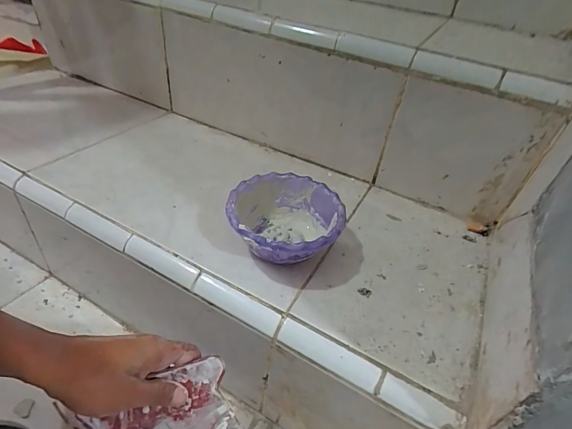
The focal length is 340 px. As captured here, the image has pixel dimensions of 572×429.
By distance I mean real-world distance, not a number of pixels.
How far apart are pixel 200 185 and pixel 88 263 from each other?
0.672ft

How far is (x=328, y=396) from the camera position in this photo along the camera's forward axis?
33.2 cm

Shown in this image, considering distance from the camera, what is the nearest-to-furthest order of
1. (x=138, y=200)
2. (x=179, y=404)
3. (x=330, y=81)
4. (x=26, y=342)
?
1. (x=26, y=342)
2. (x=179, y=404)
3. (x=138, y=200)
4. (x=330, y=81)

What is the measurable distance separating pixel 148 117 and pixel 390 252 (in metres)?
0.51

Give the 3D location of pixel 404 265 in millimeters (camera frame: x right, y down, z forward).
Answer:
(140, 60, 401)

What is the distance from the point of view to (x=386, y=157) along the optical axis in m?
0.49

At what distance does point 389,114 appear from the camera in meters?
0.45

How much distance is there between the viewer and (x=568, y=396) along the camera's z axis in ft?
0.64

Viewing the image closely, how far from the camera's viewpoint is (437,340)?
32.8cm

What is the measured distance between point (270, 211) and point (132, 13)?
1.411 ft

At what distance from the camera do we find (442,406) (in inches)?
11.15

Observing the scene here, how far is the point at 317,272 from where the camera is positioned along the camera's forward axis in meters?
0.38

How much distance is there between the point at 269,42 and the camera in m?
0.48

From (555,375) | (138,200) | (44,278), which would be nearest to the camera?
(555,375)

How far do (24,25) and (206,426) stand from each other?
2.14 metres

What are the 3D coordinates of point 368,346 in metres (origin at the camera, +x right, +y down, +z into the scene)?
(0.076, 0.123, 0.316)

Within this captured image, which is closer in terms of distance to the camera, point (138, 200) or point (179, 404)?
point (179, 404)

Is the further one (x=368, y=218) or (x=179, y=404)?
(x=368, y=218)

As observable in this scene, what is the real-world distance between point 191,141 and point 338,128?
0.24 meters

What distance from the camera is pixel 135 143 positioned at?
1.818 feet

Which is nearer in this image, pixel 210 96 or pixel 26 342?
pixel 26 342

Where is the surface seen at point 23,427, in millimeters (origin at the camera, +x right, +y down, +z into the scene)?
(-299, 243, 388)

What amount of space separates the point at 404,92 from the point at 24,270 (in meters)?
0.64
